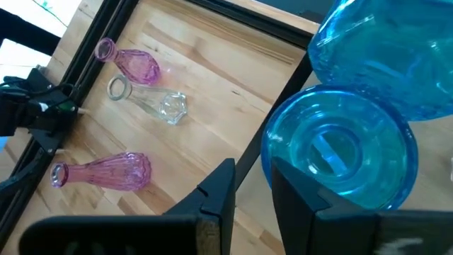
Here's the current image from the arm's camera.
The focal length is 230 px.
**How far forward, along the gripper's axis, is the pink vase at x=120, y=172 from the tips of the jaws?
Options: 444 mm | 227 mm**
227 mm

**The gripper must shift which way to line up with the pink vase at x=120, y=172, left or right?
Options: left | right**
left

